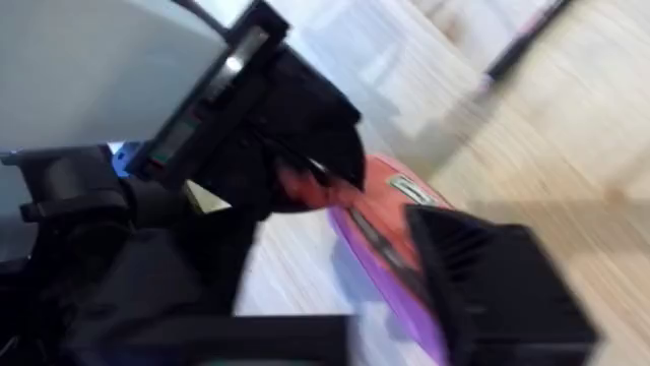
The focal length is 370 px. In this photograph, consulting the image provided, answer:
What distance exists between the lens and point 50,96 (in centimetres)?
10.9

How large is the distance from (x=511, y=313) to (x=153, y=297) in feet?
0.350

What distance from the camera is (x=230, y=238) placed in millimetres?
156

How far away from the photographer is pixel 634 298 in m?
0.248

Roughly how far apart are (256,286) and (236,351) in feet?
0.940

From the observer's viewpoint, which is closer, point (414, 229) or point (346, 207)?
point (414, 229)

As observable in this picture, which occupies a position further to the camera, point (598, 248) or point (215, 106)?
point (598, 248)

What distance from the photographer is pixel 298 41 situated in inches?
14.22

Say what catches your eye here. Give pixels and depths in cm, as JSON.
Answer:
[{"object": "bag", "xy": [381, 239], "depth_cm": 22.4}]

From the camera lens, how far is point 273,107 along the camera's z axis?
185 millimetres

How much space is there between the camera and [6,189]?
0.831 feet

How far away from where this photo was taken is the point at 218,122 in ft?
0.561

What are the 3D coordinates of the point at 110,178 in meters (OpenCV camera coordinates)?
(-0.184, 0.001, 0.311)

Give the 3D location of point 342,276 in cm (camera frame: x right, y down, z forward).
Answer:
(1.2, 8.8, 33.2)

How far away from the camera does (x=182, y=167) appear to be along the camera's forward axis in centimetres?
17.7

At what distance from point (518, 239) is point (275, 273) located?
0.867 feet

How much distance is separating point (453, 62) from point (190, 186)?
293 mm

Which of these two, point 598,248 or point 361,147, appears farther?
point 598,248
